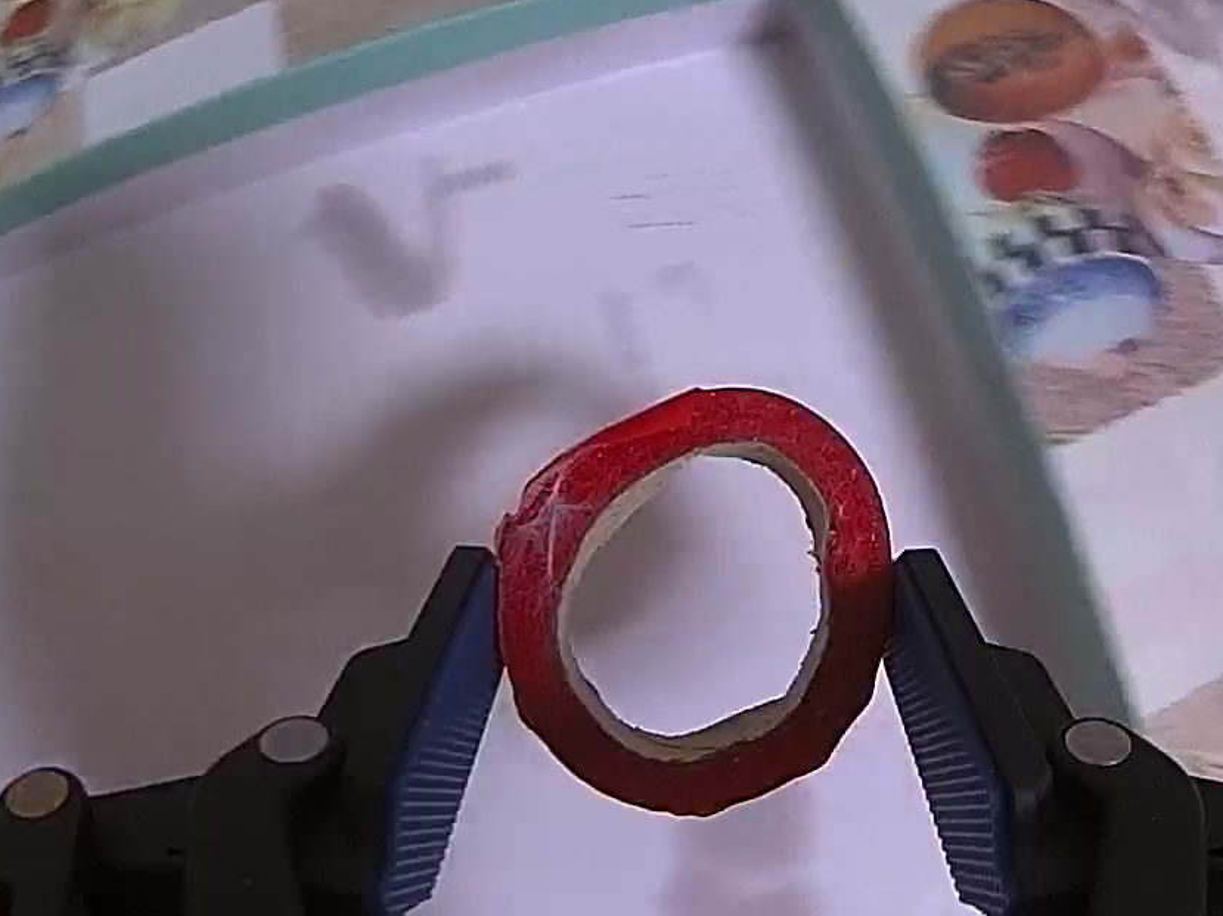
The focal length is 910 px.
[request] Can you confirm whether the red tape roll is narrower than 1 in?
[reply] No
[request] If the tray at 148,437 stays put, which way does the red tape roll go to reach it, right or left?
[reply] Left
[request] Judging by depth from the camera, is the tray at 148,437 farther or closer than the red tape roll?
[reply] Farther
